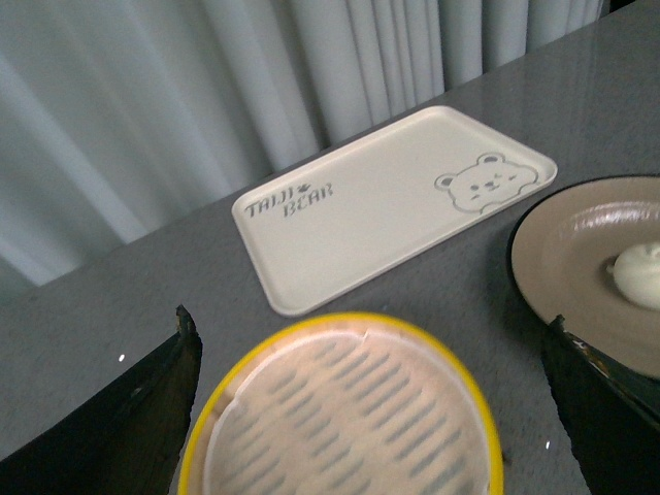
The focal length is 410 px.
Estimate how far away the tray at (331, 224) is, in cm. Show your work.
Physical span: about 38.8 cm
Edge pixels: (253, 263), (506, 137)
Span in the image = sqrt((506 - 253)^2 + (263 - 137)^2) = 283 px
Depth = focal length * physical span / span in the image = 410 * 38.8 / 283 = 56.2 cm
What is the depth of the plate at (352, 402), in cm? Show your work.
Physical span: about 20.7 cm
Edge pixels: (206, 404), (486, 404)
Span in the image = 486 - 206 = 280 px
Depth = focal length * physical span / span in the image = 410 * 20.7 / 280 = 30.3 cm
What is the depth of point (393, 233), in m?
0.50
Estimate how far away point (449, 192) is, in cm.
53.2
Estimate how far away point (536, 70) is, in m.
0.70
